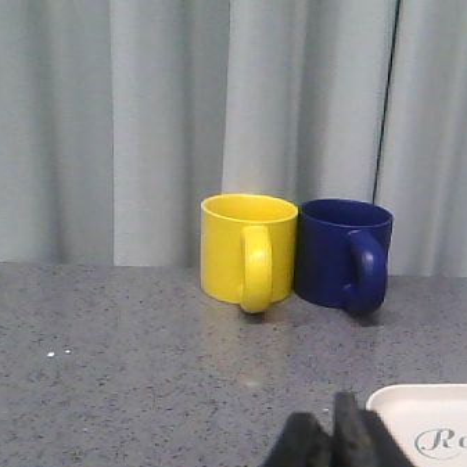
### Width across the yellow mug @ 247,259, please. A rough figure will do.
83 mm

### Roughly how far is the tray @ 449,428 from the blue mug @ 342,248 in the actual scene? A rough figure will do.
203 mm

